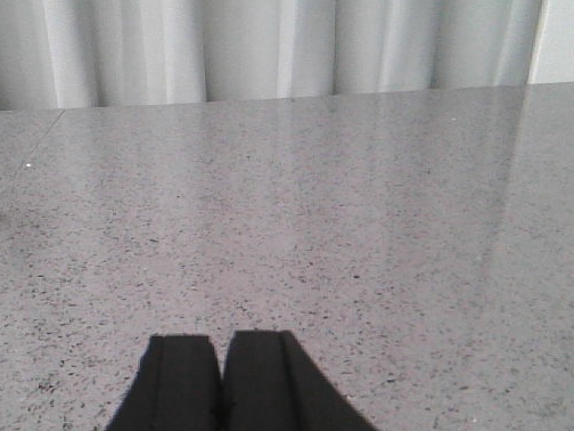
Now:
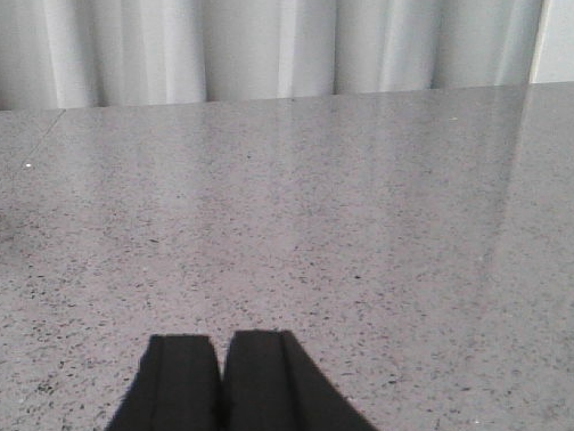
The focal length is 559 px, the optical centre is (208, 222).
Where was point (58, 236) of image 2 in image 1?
[59, 236]
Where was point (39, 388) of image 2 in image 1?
[40, 386]
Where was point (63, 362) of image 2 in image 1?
[63, 360]
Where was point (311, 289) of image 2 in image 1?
[310, 288]
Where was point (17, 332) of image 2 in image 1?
[18, 331]
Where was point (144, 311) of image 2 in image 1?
[144, 311]
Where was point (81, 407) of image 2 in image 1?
[82, 406]
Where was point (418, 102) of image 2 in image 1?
[417, 102]
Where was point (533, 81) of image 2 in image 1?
[532, 81]
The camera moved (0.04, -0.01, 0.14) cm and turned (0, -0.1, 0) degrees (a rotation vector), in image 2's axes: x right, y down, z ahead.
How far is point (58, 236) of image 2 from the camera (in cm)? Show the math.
Same point in image 1: (59, 236)
Lens distortion: small
Corrected for the turn = (59, 236) rotated by (0, 0.1, 0) degrees = (60, 236)
Disparity in x = 60 - 58 = 2 px, too small to triangulate
Depth by eye ≈ 36.7 cm
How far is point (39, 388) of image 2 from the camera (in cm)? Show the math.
Same point in image 1: (40, 386)
Lens distortion: small
Corrected for the turn = (40, 386) rotated by (0, 0.1, 0) degrees = (41, 386)
Disparity in x = 41 - 39 = 2 px, too small to triangulate
Depth by eye ≈ 23.8 cm
